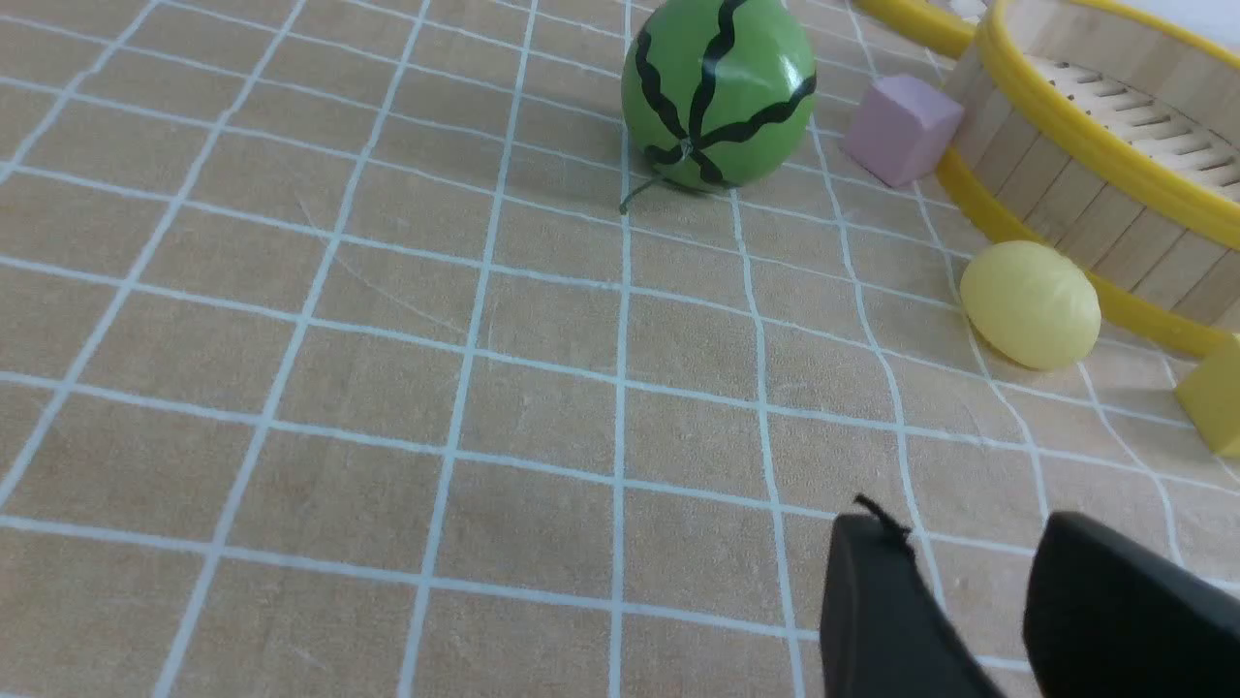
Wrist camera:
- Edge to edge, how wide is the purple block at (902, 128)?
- 1.9 inches.
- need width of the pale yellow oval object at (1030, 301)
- 2.1 inches.
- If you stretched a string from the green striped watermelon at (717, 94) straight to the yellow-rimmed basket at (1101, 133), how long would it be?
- 6.6 inches.
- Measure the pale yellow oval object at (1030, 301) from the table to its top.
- 1.2 inches.
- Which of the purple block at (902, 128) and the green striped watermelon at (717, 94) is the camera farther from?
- The purple block.
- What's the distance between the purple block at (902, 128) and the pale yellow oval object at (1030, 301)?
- 4.3 inches.
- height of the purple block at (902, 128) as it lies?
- 1.4 inches.
